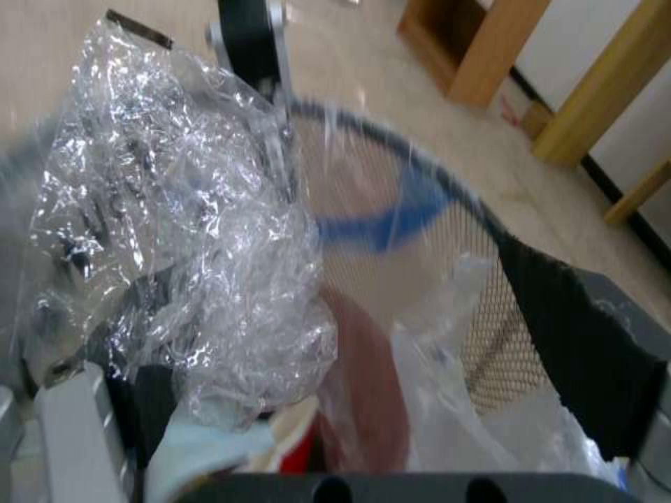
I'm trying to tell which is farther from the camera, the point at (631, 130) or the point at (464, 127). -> The point at (631, 130)
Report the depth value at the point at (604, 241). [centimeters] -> 131cm
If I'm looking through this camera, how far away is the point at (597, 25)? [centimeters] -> 171cm
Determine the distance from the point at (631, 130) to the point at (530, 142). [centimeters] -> 47cm
